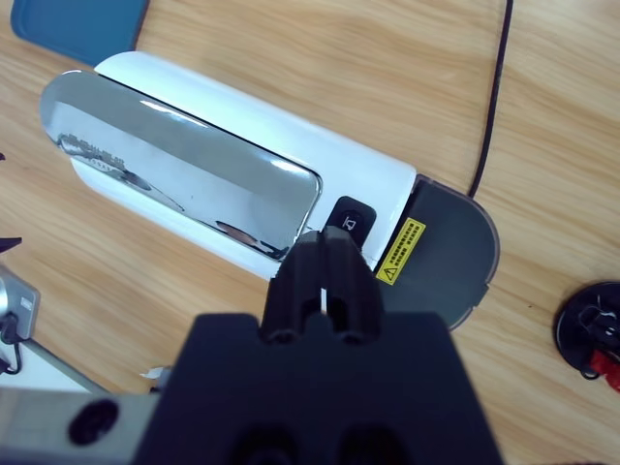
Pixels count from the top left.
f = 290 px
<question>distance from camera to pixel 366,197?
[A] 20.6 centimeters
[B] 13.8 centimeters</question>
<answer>B</answer>
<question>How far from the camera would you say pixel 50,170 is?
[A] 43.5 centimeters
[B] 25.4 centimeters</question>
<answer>A</answer>
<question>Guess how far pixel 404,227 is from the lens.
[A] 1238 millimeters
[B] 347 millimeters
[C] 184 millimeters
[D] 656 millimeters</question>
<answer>C</answer>
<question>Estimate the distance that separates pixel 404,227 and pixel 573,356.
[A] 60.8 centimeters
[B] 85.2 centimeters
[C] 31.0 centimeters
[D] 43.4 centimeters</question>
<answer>C</answer>
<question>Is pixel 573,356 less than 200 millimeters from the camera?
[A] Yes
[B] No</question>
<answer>B</answer>
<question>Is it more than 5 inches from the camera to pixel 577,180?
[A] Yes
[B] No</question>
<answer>A</answer>
